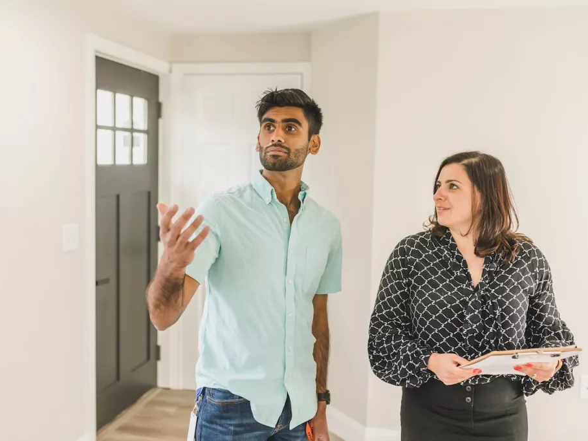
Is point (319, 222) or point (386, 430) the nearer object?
point (319, 222)

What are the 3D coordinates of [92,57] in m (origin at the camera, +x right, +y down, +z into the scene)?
(-0.96, -0.77, 2.66)

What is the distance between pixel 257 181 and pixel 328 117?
1.77 meters

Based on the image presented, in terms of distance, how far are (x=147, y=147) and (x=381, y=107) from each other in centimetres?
149

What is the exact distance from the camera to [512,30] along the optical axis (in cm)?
272

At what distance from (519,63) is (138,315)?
256 cm

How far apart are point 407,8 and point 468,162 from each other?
148 centimetres

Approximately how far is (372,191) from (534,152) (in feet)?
2.66

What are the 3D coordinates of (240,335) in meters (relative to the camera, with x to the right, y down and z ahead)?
(-0.13, 0.29, 1.41)

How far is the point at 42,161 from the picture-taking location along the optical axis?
2.35 meters

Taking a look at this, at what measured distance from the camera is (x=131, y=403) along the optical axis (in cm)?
341

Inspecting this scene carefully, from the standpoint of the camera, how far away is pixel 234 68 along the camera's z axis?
3.48 metres

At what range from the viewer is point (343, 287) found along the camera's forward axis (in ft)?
10.3

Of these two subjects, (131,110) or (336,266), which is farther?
(131,110)

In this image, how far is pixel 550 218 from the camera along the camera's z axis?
2.75m

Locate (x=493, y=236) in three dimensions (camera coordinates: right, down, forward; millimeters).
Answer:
(554, 44, 1550)

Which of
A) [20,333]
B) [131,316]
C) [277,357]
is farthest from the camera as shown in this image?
[131,316]

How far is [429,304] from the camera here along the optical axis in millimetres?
1523

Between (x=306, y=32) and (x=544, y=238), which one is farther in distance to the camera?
(x=306, y=32)

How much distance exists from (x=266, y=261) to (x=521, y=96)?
6.26 ft

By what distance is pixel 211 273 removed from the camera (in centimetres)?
143

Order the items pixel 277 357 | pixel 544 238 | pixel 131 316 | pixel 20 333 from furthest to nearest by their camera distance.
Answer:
pixel 131 316
pixel 544 238
pixel 20 333
pixel 277 357

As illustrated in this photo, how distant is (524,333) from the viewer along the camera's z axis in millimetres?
1557
